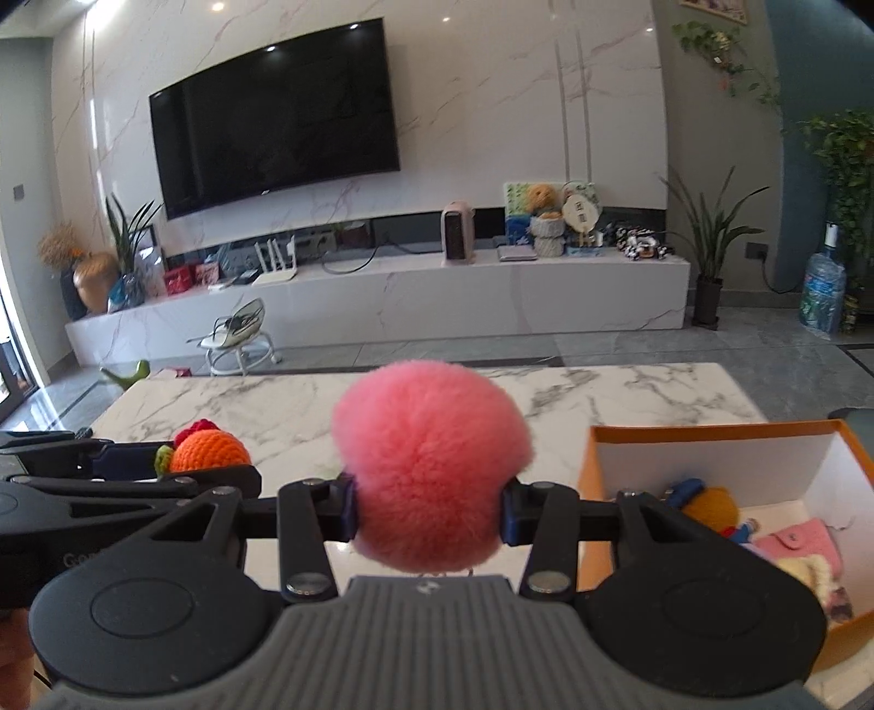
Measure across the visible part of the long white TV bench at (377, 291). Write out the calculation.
Physical span ≈ 34.0 cm
Endpoints: (376, 261), (381, 342)
Span in the image = √((381 - 376)² + (342 - 261)²) = 81 px
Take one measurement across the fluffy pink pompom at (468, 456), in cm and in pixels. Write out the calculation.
Physical span ≈ 5.1 cm
Endpoints: (355, 484), (531, 441)
Span in the image = √((531 - 355)² + (484 - 441)²) = 181 px
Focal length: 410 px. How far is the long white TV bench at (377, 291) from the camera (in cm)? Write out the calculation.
Depth = focal length × physical span / span in the image = 410 × 34.0 / 81 = 172.1 cm
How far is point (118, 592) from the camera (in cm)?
4.2
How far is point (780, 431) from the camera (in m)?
0.271
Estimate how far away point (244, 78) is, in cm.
130.4
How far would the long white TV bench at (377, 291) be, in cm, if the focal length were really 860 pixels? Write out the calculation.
Depth = focal length × physical span / span in the image = 860 × 34.0 / 81 = 361.0 cm
